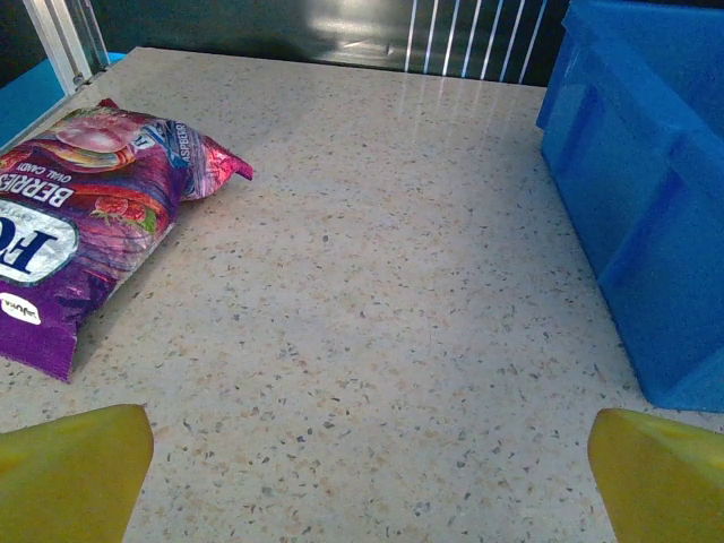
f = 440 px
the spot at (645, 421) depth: 81 millimetres
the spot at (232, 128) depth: 328 millimetres
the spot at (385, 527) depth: 151 millimetres
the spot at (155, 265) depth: 228 millimetres
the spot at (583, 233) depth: 253 millimetres
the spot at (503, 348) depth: 206 millimetres
